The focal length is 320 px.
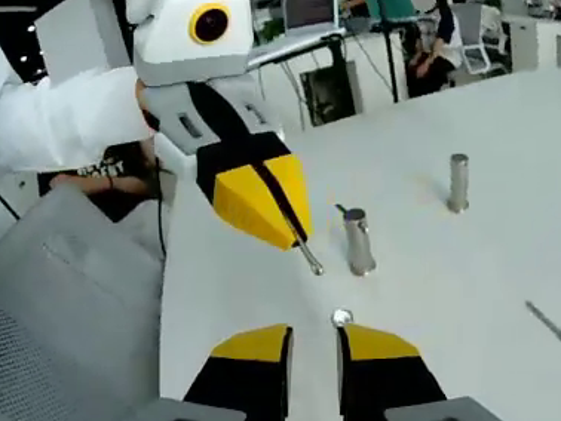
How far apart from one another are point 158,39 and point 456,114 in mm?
557

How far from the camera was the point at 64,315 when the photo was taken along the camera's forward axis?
235 mm

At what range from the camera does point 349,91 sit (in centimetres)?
91.9

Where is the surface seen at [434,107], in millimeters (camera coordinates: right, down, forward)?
(320, -212, 578)

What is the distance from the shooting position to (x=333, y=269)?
0.995ft

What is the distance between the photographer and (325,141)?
0.56 m

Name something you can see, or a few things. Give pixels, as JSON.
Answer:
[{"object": "held cotter pin", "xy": [310, 258]}]

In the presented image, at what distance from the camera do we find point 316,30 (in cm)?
71.1

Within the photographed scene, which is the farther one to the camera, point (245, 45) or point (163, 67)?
point (245, 45)

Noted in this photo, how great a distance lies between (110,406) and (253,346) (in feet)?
0.75

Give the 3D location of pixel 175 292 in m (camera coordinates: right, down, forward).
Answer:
(-0.117, 0.093, 0.333)

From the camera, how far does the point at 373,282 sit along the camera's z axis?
0.27 meters

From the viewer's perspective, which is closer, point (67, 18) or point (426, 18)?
point (426, 18)

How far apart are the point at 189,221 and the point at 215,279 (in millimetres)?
150

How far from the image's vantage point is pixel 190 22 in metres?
0.15

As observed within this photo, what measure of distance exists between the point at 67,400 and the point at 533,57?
358.6cm

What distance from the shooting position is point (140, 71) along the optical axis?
0.563 feet

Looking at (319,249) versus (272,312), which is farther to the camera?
(319,249)
